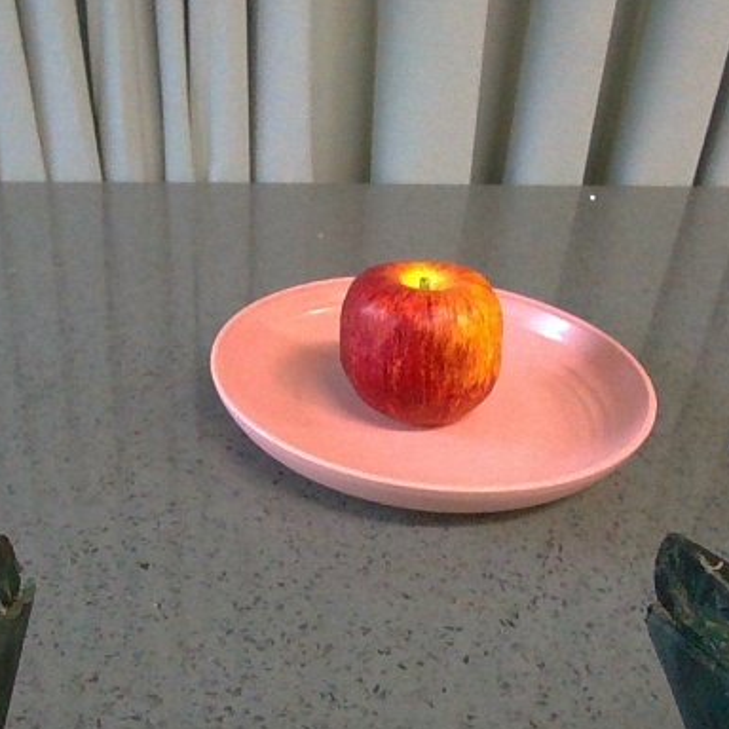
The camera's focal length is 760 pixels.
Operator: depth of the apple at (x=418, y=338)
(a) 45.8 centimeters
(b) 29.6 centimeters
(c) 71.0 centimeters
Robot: b
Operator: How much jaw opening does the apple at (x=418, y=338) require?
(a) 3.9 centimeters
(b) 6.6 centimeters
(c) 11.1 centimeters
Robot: b
